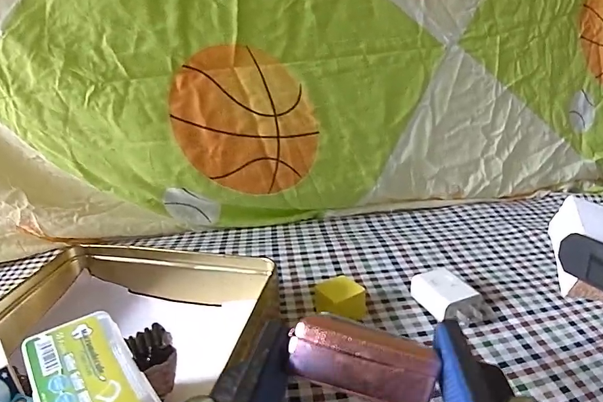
Is it untrue that the yellow block at (340, 296) is not right of the white plug? Answer in JSON.
Answer:
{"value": "no"}
If a vertical crop line were drawn between the white plug and the yellow block at (340, 296), which side, right or left, should you keep to retain the yellow block at (340, 296)? Answer in JSON.
Answer:
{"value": "left"}
Suppose a toy car drives from the open gold tin at (190, 263) straight to the photo's right side. Does it have to cross the middle of the photo? Answer in JSON.
Answer:
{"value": "yes"}
